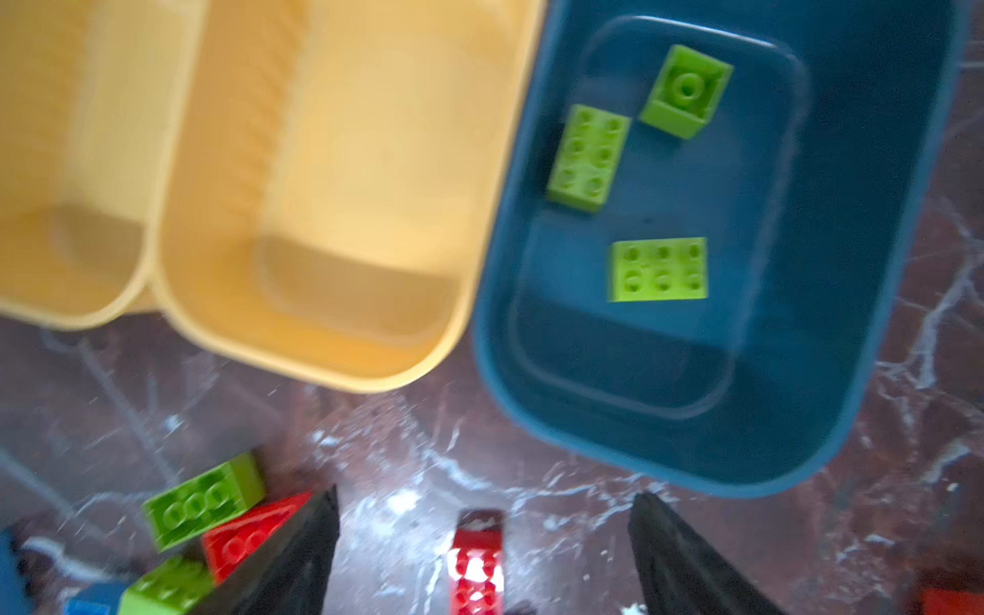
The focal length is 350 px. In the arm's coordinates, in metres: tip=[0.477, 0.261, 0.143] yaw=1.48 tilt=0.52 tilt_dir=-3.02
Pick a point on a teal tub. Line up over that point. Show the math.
Teal tub: at (878, 267)
Where the gripper would land: (500, 400)
Gap right in the image ≈ 0.163 m
Gap up in the image ≈ 0.068 m
Image right, in the arm's axes = (cos(yaw), sin(yaw)) = (cos(1.48), sin(1.48)) = (0.091, 0.996)
Image up, in the arm's axes = (-sin(yaw), cos(yaw)) = (-0.996, 0.091)
Move = gap right × image right + gap up × image up = 0.163 × (0.091, 0.996) + 0.068 × (-0.996, 0.091) = (-0.053, 0.169) m
Target = tip + move = (0.477, 0.261) + (-0.053, 0.169) = (0.424, 0.430) m
Distance to move = √((-0.053)² + 0.169²) = 0.177 m
Lined up already (within 0.02 m)? 0.177 ≥ 0.02, so no
